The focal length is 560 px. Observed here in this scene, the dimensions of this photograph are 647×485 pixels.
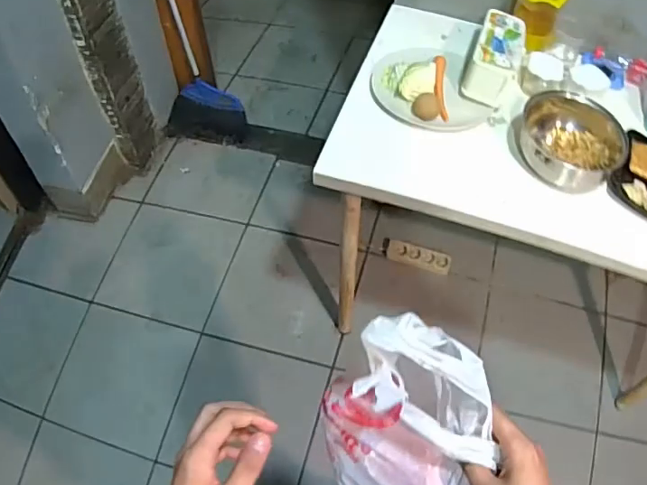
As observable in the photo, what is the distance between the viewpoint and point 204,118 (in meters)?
2.01

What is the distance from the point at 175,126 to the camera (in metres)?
2.03

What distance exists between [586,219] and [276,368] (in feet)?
3.11

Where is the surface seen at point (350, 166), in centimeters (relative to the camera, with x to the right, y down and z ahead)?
(4.8, -13.6, 98.9)

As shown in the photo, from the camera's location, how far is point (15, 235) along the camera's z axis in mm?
1797

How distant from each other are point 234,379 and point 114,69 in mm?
1001

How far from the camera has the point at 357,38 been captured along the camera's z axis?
224.6 cm

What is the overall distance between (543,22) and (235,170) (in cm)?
114.6

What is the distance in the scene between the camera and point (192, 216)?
71.89 inches

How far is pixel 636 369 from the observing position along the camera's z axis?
1.50 meters

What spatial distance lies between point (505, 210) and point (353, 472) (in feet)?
2.00

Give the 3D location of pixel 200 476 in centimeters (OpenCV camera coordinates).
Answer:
(-9.2, 16.8, 37.4)

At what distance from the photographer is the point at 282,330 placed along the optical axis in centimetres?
159.7

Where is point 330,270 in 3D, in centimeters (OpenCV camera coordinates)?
(2.0, 8.5, 170.4)

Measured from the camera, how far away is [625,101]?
1.13 metres

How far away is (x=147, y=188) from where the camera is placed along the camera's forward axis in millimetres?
1883

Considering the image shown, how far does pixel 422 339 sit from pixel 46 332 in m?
1.54

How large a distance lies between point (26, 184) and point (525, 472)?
6.118ft
